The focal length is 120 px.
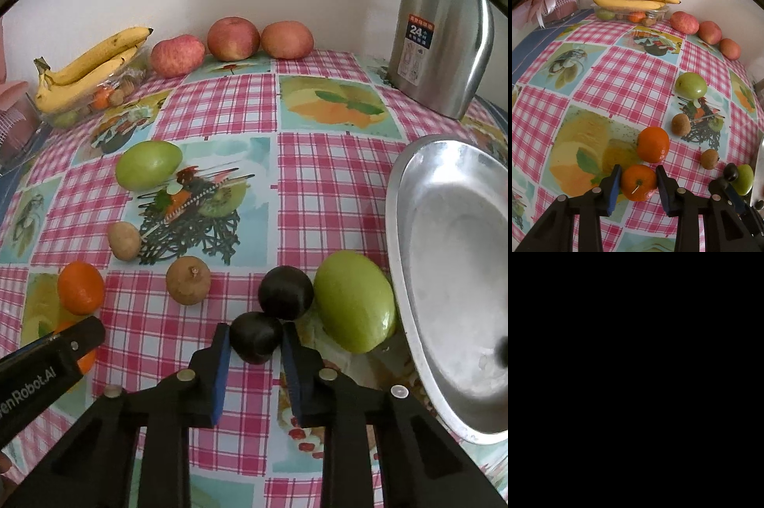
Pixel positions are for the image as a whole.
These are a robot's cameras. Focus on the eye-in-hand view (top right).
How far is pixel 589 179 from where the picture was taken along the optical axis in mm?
116

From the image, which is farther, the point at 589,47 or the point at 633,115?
the point at 589,47

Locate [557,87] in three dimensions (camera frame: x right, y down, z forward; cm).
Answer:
(-12.1, -6.2, 14.2)

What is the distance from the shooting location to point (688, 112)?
0.158 meters

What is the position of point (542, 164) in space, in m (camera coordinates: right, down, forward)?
(-0.123, 0.046, 0.110)

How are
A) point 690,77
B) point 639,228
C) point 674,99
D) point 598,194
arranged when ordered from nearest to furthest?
point 598,194, point 639,228, point 690,77, point 674,99

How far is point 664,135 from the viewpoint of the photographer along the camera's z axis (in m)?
0.111

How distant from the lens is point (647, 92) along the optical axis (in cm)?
15.7

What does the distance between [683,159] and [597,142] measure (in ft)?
0.346

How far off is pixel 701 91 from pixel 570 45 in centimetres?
25.2

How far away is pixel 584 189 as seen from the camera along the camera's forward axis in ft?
0.367

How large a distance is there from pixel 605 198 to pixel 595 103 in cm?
11.2

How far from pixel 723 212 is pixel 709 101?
17.1cm

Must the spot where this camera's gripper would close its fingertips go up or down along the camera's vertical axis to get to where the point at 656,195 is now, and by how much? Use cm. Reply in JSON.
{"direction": "down", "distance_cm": 3.4}

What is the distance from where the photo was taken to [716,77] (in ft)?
0.619

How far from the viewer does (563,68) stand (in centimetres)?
15.4

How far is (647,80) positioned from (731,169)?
0.177 metres

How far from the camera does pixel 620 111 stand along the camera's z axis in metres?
0.144

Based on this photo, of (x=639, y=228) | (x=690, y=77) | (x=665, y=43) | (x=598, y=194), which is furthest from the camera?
(x=665, y=43)

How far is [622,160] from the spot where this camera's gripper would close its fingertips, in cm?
1.8

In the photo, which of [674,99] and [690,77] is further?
[674,99]

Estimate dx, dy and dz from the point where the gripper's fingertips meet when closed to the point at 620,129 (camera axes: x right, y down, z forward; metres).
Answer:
(-0.020, -0.042, 0.010)

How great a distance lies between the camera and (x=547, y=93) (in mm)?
137

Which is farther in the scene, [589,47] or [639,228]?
[589,47]

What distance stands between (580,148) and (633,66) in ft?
0.455

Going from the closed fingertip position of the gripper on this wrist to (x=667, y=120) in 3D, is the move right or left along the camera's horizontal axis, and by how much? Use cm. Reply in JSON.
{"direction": "right", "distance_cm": 3.9}

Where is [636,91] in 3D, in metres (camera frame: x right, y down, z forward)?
(-0.002, -0.046, 0.155)
